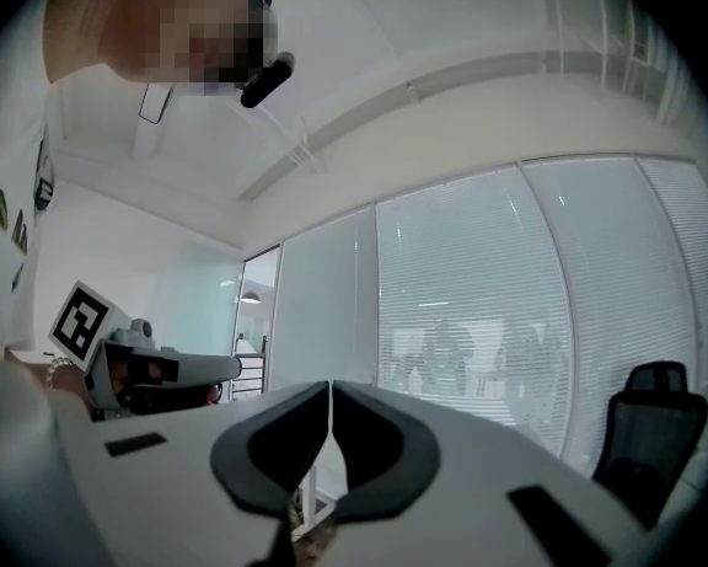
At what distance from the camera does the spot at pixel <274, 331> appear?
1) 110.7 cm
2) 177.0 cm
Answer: 2
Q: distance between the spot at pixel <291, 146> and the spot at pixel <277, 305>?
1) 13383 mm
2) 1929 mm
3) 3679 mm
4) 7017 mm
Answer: 2
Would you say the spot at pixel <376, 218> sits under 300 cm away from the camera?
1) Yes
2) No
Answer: 1
